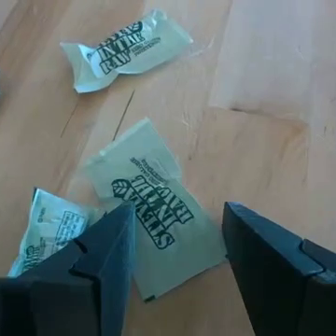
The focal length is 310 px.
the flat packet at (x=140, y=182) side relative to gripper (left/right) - left
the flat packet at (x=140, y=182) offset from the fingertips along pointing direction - 0.3 inches
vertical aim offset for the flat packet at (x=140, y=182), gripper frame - up by 0.4 inches
